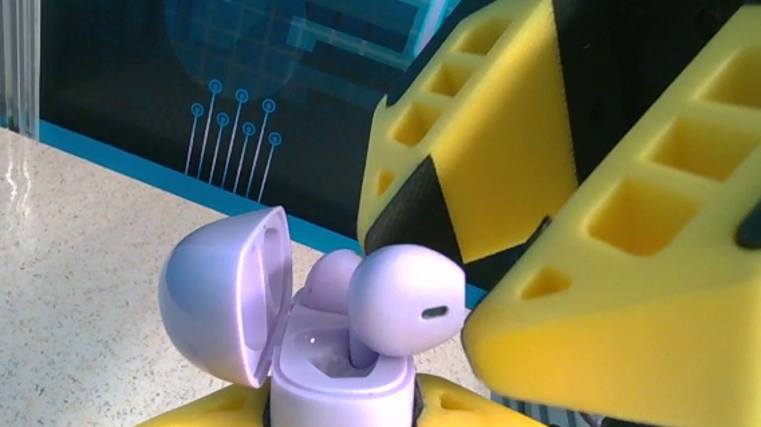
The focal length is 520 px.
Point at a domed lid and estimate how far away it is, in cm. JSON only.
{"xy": [227, 299], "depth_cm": 7.3}
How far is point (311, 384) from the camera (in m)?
0.069
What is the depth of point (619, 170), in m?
0.071
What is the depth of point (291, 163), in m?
0.681
